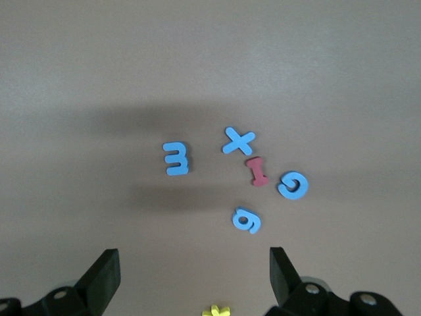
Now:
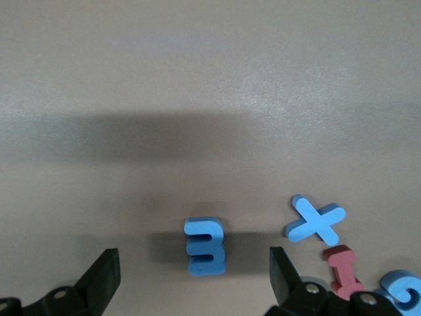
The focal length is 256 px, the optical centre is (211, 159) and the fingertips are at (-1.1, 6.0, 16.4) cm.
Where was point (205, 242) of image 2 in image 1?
[175, 155]
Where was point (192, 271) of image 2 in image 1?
[169, 173]
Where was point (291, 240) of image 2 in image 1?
[225, 152]
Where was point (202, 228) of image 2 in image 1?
[173, 147]
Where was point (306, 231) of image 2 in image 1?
[233, 147]
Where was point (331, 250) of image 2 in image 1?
[249, 159]
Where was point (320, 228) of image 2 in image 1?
[240, 144]
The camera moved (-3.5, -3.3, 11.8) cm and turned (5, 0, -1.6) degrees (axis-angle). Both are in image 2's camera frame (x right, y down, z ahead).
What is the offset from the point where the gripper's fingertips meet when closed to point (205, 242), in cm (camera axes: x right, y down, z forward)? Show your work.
Same point in image 1: (175, 155)
Lens distortion: small
With the camera's turn undone = (175, 155) rotated by (-5, 0, 1.6) degrees = (175, 176)
Shift in y = 176 − 242 = -66 px
Pixels from centre = 176 − 159 = 17 px
Depth = (focal length × move down − pixels from centre × move ahead) ÷ shift = (256 × (-3.3) − 17 × 11.8) ÷ (-66) = (-844.8 − 200.6) ÷ (-66) = -1045.4 ÷ (-66) = 15.8 cm
Right of the camera = (x − centre x) × depth ÷ focal length = (205 − 211) × 15.8 ÷ 256 = -0.4 cm
Down from the camera = (y − centre y) × depth ÷ focal length = (242 − 159) × 15.8 ÷ 256 = 5.1 cm
Offset = (right, down, depth) − fingertips = (-0.4, 5.1, 15.8) − (-1.1, 6.0, 16.4) = (0.7, -0.9, -0.6) cm
Between the fingers? yes
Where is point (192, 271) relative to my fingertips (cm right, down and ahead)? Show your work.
Same point in image 1: (169, 173)
Lens distortion: small
With the camera's turn undone = (169, 173) rotated by (-5, 0, 1.6) degrees = (168, 194)
Shift in y = 194 − 271 = -77 px
Pixels from centre = 194 − 159 = 35 px
Depth = (focal length × move down − pixels from centre × move ahead) ÷ shift = (256 × (-3.3) − 35 × 11.8) ÷ (-77) = (-844.8 − 413) ÷ (-77) = -1257.8 ÷ (-77) = 16.3 cm
Right of the camera = (x − centre x) × depth ÷ focal length = (192 − 211) × 16.3 ÷ 256 = -1.2 cm
Down from the camera = (y − centre y) × depth ÷ focal length = (271 − 159) × 16.3 ÷ 256 = 7.1 cm
Offset = (right, down, depth) − fingertips = (-1.2, 7.1, 16.3) − (-1.1, 6.0, 16.4) = (-0.1, 1.1, -0.1) cm
Between the fingers? maybe
